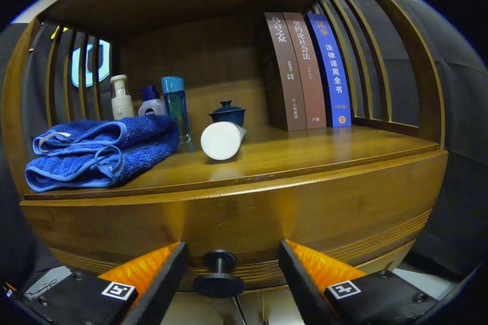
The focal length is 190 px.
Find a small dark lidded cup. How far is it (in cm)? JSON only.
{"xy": [227, 113], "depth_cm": 34.0}
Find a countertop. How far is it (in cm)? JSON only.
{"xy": [324, 152], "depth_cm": 16.0}
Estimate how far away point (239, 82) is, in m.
0.44
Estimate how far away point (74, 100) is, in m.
0.26
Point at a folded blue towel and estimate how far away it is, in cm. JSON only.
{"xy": [101, 152], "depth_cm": 13.8}
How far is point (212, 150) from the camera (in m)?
0.18
